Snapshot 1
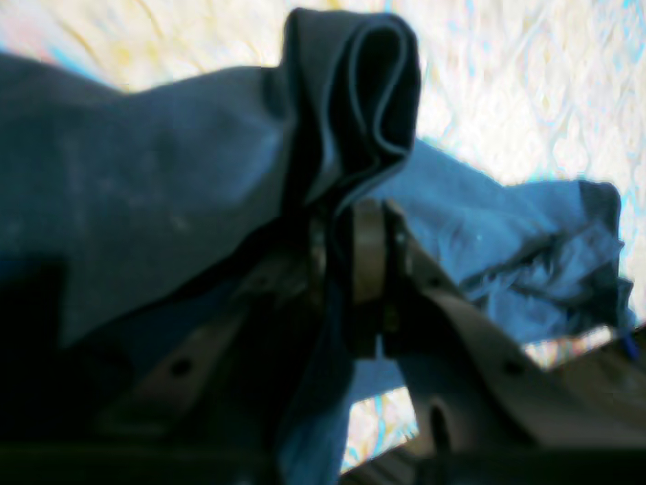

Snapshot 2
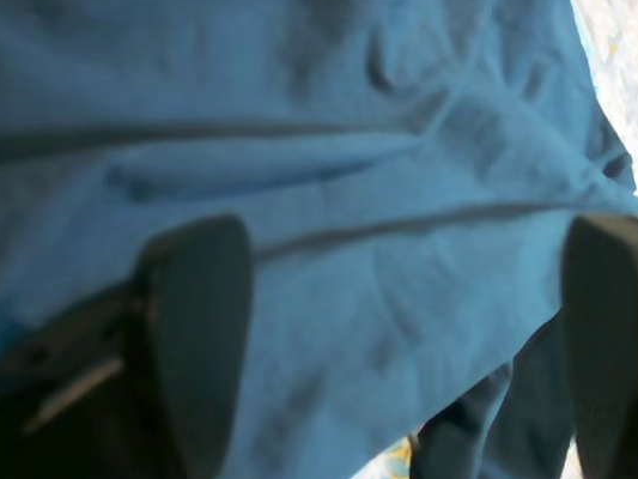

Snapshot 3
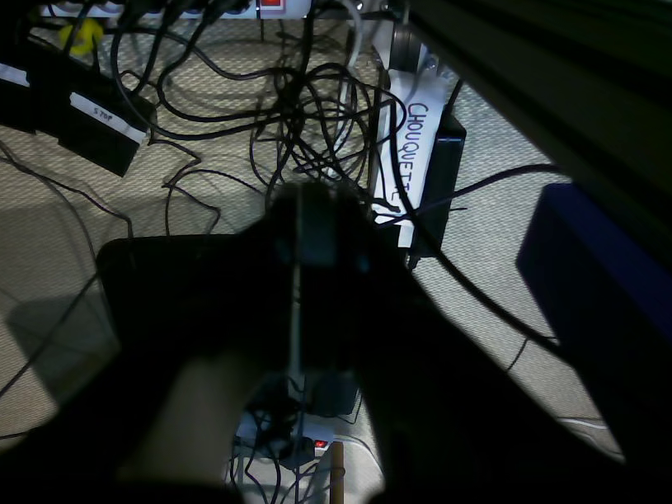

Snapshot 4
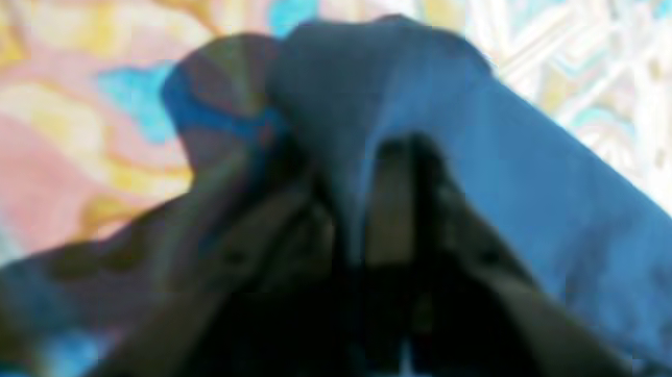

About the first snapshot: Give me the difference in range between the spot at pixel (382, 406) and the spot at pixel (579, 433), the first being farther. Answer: about 17.4 cm
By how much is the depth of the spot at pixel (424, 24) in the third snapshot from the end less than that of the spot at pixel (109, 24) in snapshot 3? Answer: 20.7 cm
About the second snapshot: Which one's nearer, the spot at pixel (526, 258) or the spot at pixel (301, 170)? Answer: the spot at pixel (301, 170)
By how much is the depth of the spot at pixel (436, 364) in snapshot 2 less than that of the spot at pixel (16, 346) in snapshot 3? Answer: 55.7 cm
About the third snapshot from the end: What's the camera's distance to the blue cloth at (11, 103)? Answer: about 19.5 cm
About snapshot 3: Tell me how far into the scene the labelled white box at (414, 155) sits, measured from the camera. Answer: about 57.1 cm
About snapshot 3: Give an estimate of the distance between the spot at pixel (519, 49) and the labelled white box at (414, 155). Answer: about 34.3 cm
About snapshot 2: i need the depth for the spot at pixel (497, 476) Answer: about 27.6 cm
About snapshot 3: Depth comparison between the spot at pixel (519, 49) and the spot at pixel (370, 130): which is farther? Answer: the spot at pixel (370, 130)
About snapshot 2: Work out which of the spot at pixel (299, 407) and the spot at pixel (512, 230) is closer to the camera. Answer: the spot at pixel (299, 407)
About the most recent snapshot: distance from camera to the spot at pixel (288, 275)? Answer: about 8.8 cm
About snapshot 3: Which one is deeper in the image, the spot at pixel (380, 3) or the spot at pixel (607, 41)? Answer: the spot at pixel (380, 3)
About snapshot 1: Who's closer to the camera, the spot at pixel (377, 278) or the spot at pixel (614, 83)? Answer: the spot at pixel (377, 278)
